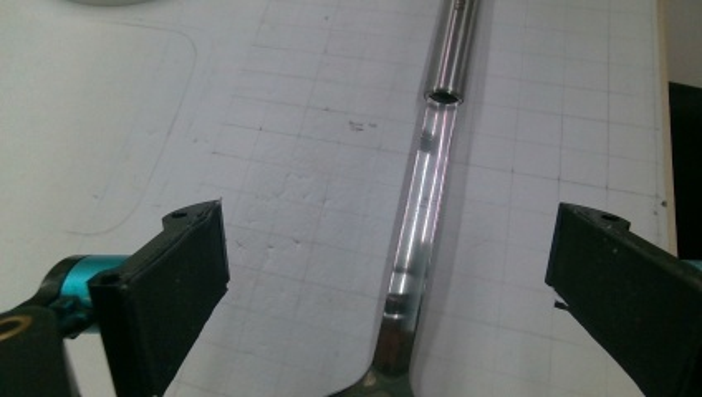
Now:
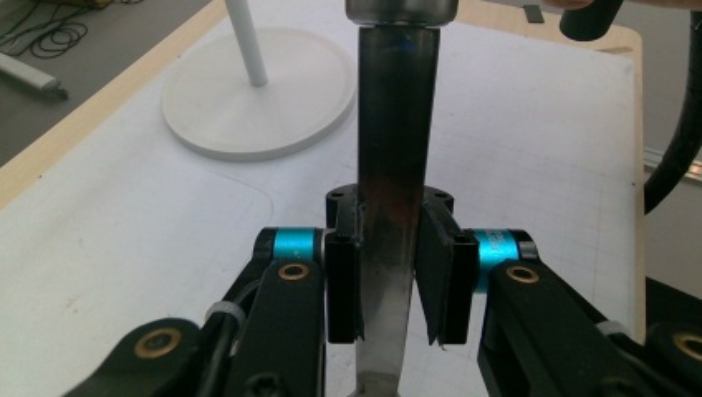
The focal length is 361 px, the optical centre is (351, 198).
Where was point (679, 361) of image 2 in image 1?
on the gripper
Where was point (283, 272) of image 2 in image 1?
on the gripper
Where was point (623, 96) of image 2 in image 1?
out of view
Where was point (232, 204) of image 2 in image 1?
[142, 55]
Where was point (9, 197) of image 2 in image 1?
out of view
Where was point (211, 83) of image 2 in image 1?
out of view
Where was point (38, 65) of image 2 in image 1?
out of view
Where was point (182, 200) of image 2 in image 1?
[78, 65]
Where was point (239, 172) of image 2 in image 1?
[142, 16]
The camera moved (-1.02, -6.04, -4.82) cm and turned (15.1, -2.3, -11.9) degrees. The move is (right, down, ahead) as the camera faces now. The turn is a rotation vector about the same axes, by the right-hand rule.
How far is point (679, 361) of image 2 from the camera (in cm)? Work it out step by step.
Match in image 1: it moves with the camera, so can't triangulate
Depth by eye ≈ 5.2 cm
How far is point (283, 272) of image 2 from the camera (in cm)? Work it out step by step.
Match in image 1: it moves with the camera, so can't triangulate
Depth by eye ≈ 6.8 cm
